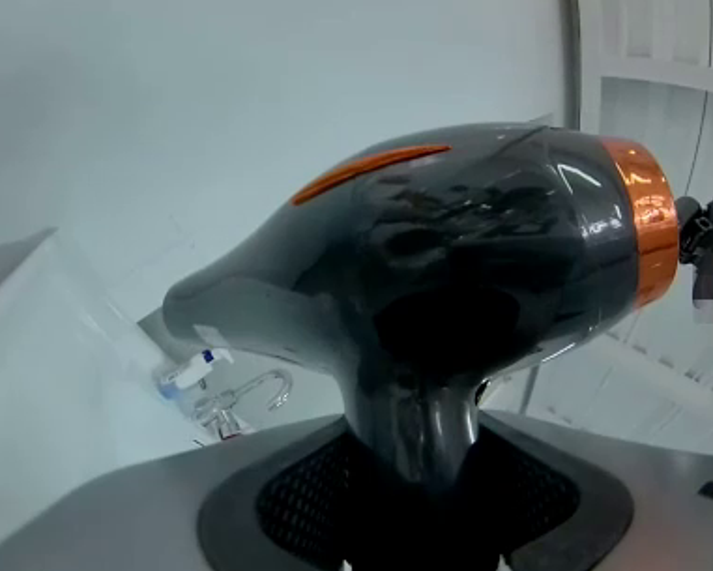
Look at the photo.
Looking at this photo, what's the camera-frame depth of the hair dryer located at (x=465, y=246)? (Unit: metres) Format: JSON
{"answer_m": 0.072}
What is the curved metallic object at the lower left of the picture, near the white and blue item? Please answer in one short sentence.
It is a faucet.
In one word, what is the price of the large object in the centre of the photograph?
Unknown
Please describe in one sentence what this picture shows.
A dark grey hair dryer with orange accents is seen up close in front of a robotic gripper, with a pale wall and a faucet in the background.
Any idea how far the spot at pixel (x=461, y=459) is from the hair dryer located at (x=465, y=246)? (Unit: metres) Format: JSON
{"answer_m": 0.068}
